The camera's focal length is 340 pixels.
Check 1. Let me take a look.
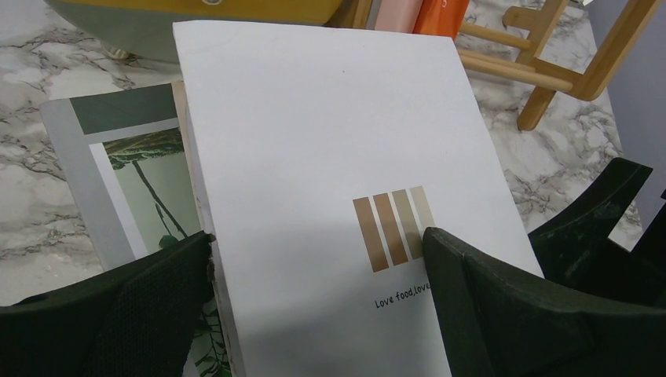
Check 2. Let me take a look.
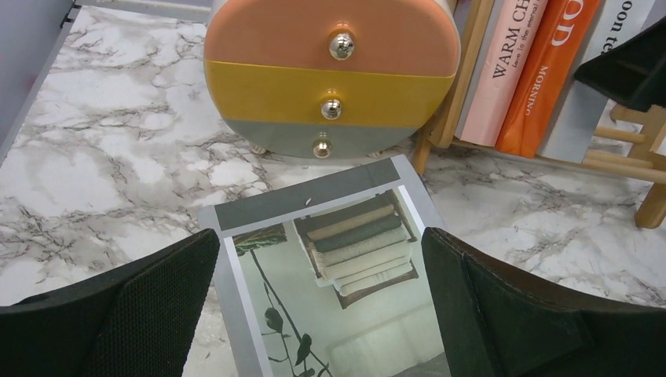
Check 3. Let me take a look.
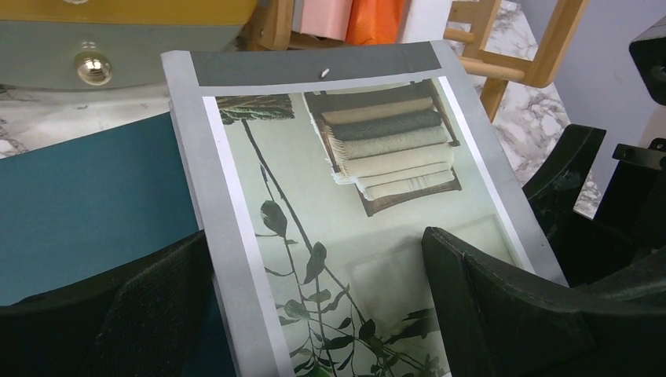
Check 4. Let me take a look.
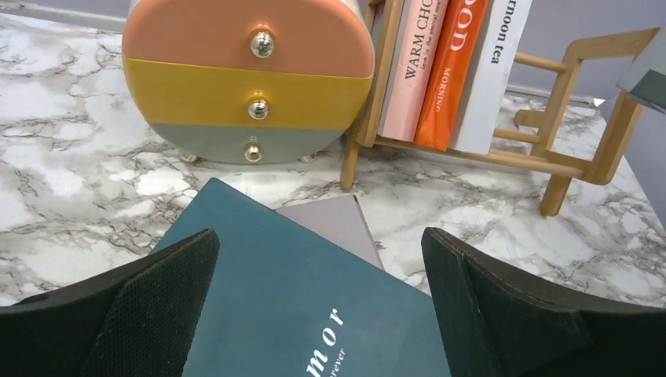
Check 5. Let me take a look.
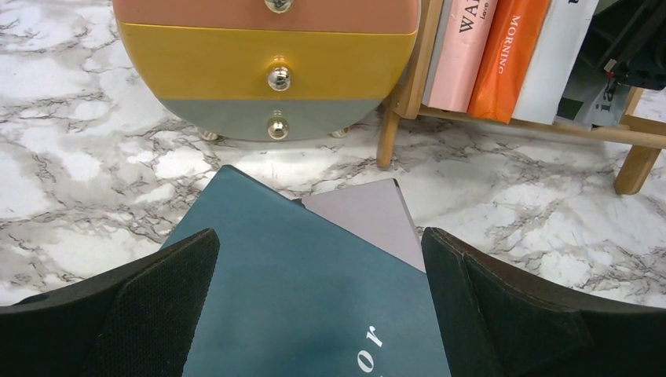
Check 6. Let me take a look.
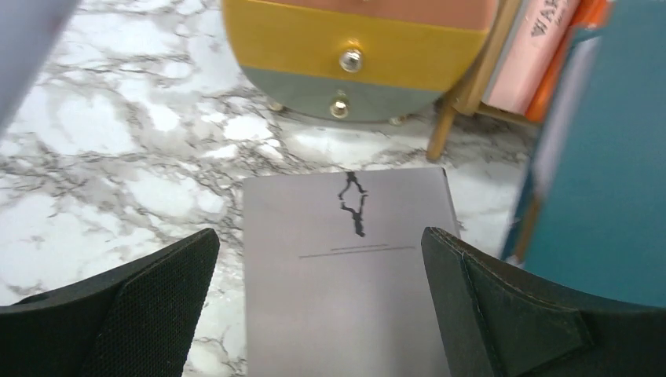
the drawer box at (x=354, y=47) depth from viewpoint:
302 millimetres
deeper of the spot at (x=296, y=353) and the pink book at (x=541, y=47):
the pink book at (x=541, y=47)
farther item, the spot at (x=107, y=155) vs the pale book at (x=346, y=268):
the spot at (x=107, y=155)
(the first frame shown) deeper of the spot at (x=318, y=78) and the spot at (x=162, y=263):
the spot at (x=318, y=78)
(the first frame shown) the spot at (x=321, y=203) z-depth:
134 millimetres
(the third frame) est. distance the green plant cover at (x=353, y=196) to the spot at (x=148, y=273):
87 millimetres
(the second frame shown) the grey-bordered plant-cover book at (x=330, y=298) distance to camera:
206 millimetres
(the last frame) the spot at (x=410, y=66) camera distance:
321 millimetres
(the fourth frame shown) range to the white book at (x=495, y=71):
363 millimetres
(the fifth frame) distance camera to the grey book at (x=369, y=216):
271 millimetres
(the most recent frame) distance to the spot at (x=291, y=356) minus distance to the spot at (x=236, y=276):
-127 millimetres
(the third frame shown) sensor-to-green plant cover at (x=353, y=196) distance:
153 millimetres
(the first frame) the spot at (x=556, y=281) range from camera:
215 millimetres
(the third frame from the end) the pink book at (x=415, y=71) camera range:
339 millimetres
